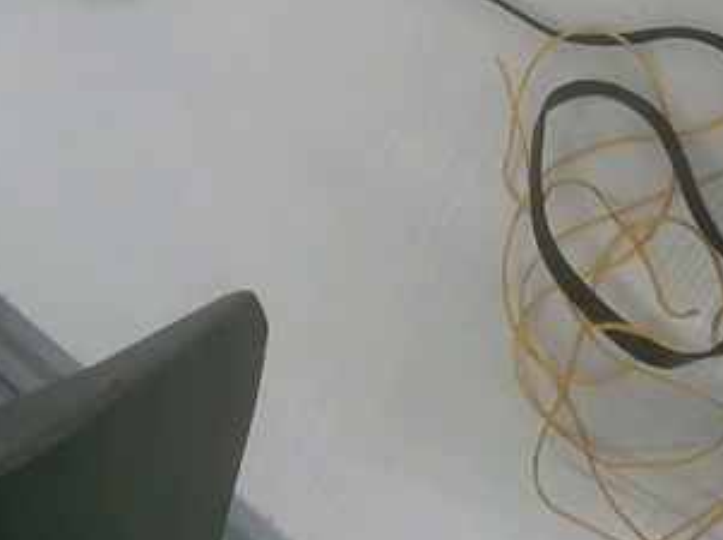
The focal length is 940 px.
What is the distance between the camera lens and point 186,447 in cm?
12.6

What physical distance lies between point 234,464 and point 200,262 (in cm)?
23.5

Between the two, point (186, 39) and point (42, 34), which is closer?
point (186, 39)

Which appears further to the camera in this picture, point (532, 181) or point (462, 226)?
point (462, 226)

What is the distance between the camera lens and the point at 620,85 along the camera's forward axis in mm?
307

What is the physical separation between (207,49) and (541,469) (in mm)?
209

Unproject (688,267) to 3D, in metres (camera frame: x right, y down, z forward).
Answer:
(0.106, -0.001, 0.293)

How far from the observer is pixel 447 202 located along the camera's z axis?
13.09 inches

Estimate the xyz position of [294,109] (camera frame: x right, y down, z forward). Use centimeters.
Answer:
(-2.5, -6.2, 36.4)

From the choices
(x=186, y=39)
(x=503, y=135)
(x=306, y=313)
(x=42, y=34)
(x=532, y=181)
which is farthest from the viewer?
(x=42, y=34)

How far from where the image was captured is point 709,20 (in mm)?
296

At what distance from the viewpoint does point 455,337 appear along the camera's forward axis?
0.327m

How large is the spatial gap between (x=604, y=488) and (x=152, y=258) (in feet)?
0.646

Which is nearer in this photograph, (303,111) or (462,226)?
(462,226)

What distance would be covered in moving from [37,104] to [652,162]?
26.2 centimetres

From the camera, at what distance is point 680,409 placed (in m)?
0.290

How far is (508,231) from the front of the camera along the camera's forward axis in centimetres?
32.1

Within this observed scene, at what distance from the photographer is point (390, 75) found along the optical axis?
34.7 centimetres

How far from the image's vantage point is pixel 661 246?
0.297m

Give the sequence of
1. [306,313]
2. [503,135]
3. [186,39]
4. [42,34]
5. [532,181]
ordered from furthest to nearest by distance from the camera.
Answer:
[42,34] > [186,39] > [306,313] > [503,135] > [532,181]

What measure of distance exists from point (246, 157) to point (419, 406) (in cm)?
11.9

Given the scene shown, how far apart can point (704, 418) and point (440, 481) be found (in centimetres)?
9.3

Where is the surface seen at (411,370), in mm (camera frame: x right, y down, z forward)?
(18, 35, 333)
